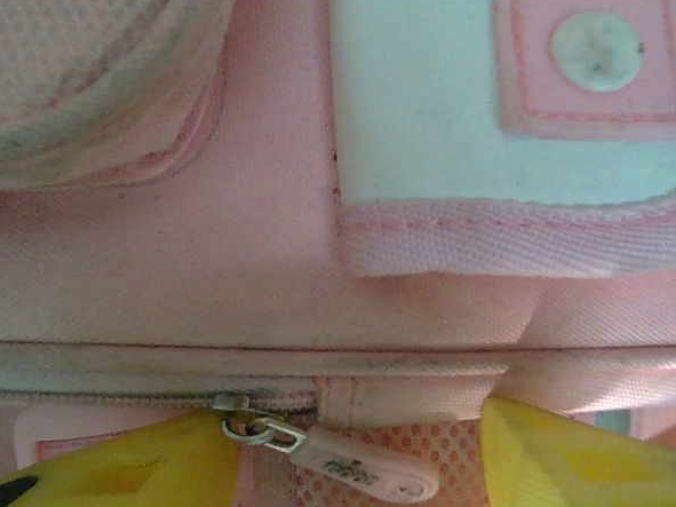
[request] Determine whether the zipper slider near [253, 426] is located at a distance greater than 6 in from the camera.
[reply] no
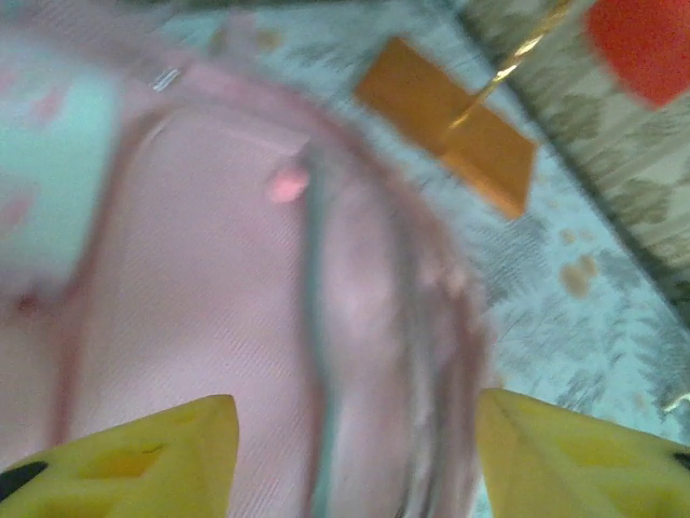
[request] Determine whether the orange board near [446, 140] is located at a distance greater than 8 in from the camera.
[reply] yes
